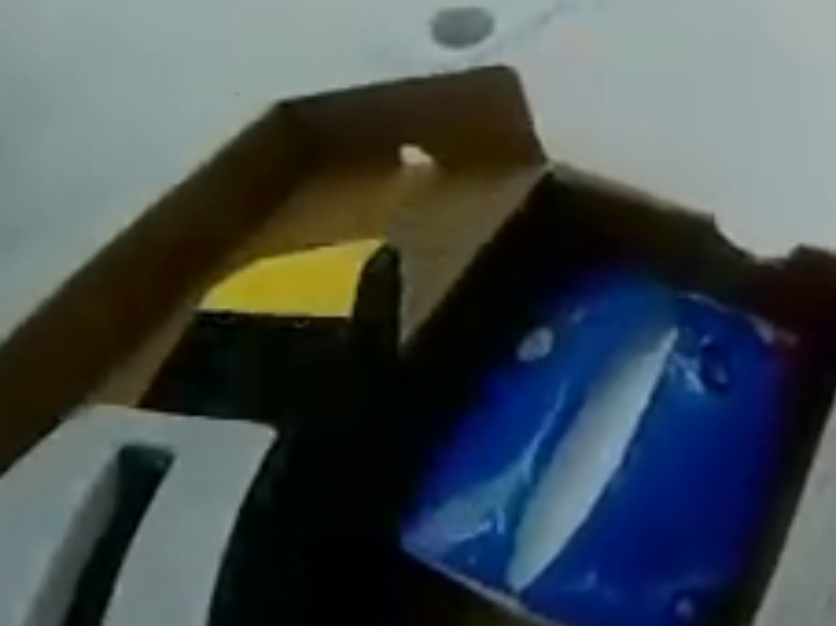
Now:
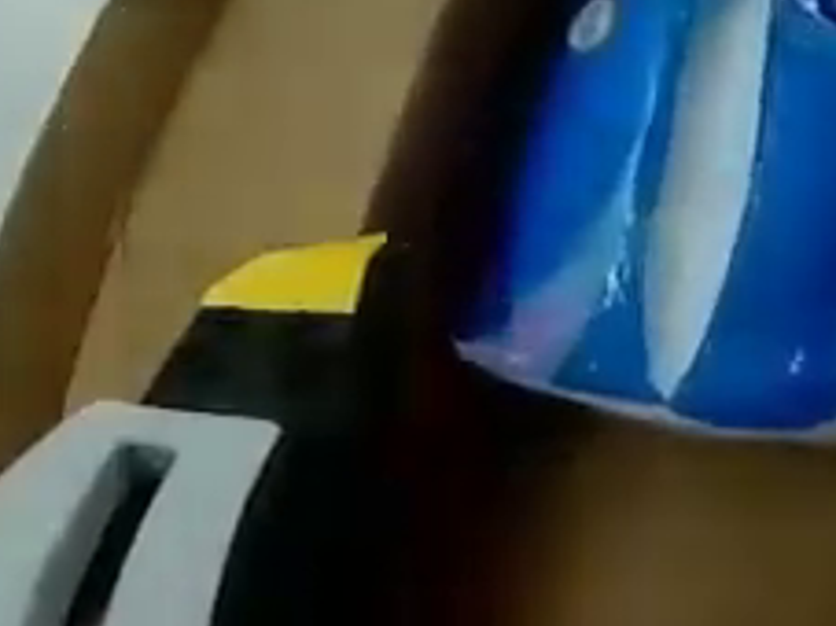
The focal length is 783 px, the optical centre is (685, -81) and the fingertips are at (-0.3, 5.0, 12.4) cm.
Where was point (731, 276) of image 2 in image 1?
[583, 529]
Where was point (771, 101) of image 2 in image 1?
[645, 426]
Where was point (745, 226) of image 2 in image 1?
[602, 499]
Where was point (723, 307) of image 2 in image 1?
[571, 546]
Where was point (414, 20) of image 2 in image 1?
[409, 312]
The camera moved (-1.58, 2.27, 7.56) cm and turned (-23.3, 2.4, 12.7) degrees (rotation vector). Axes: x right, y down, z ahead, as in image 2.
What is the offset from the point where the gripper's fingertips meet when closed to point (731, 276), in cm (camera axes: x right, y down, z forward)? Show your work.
In image 1: (583, 529)
Lens distortion: too large to triangulate
Depth ≈ 14.0 cm
Right of the camera ≈ 0.9 cm
Down from the camera ≈ 6.9 cm
Offset = (right, down, depth) - fingertips = (0.9, 6.9, 14.0) - (-0.3, 5.0, 12.4) = (1.2, 1.9, 1.6) cm
If I closed now, would that point be between the fingertips? no
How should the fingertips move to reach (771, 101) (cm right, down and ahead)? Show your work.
In image 1: (645, 426)
Lens distortion: too large to triangulate
Depth ≈ 16.2 cm
Right of the camera = (x - centre x) · depth / focal length = (771 - 685) · 16.2 / 783 = 1.8 cm
Down from the camera = (y - centre y) · depth / focal length = (101 - (-81)) · 16.2 / 783 = 3.8 cm
Offset = (right, down, depth) - fingertips = (1.8, 3.8, 16.2) - (-0.3, 5.0, 12.4) = (2.1, -1.2, 3.8) cm
If I closed now, would that point be between the fingertips? no
